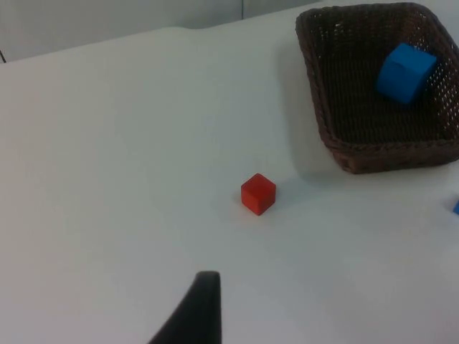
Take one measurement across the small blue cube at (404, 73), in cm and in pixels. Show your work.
Physical size ≈ 5.4 cm
Opposite edges: (384, 63), (424, 83)
Size in pixels = √((424 - 384)² + (83 - 63)²) = 45 px
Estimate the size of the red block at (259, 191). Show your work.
Physical size ≈ 3.9 cm
Opposite edges: (245, 206), (270, 181)
Size in pixels = √((270 - 245)² + (206 - 181)²) = 35 px
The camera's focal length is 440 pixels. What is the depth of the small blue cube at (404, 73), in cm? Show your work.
Depth = focal length · physical size / size in pixels = 440 · 5.4 / 45 = 52.8 cm
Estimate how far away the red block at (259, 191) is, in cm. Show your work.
Depth = focal length · physical size / size in pixels = 440 · 3.9 / 35 = 49.0 cm
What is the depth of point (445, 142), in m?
0.46
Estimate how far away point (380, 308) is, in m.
0.42
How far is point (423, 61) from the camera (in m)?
0.55
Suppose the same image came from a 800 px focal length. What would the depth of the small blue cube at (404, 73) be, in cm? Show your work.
Depth = focal length · physical size / size in pixels = 800 · 5.4 / 45 = 96.0 cm
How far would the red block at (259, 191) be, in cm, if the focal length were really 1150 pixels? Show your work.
Depth = focal length · physical size / size in pixels = 1150 · 3.9 / 35 = 128.1 cm
